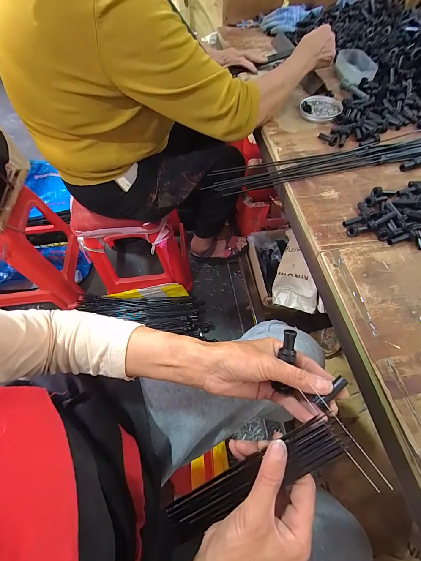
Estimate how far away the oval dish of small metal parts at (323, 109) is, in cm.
56.3
